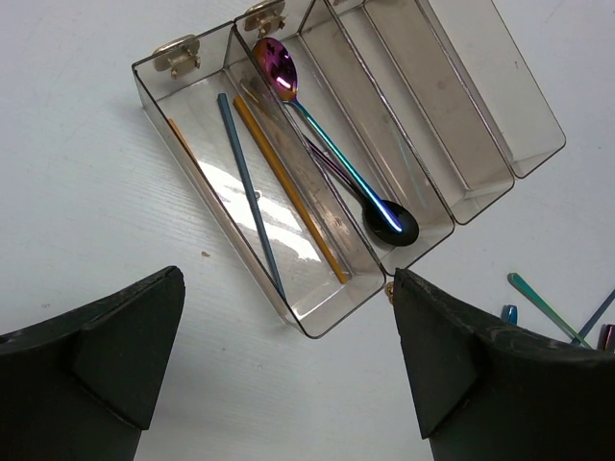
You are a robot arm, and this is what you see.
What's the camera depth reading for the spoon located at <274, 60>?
12.4 inches
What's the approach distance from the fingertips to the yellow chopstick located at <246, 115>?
8.0 inches
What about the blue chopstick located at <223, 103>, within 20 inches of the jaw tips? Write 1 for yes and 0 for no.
1
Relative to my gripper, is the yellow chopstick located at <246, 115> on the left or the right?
Left
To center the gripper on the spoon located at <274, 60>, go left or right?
Left
